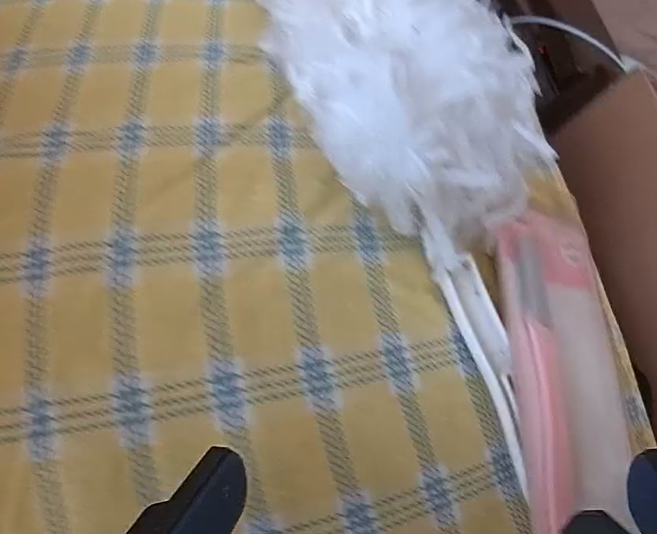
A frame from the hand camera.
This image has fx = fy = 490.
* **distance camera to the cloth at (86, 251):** 0.141 meters
